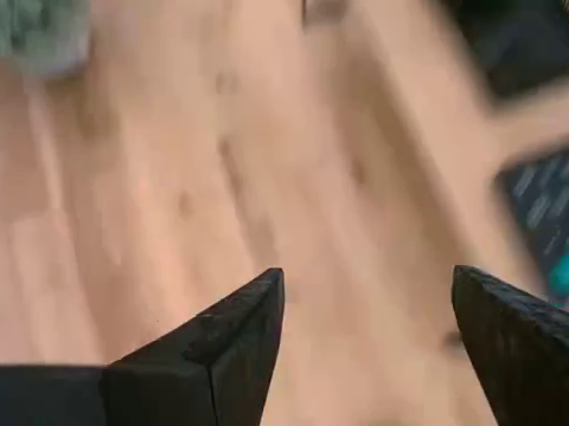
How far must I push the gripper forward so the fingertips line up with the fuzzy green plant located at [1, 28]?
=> around 0.261 m
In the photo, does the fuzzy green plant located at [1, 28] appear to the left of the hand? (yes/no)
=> yes
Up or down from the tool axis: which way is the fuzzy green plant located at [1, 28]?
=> up
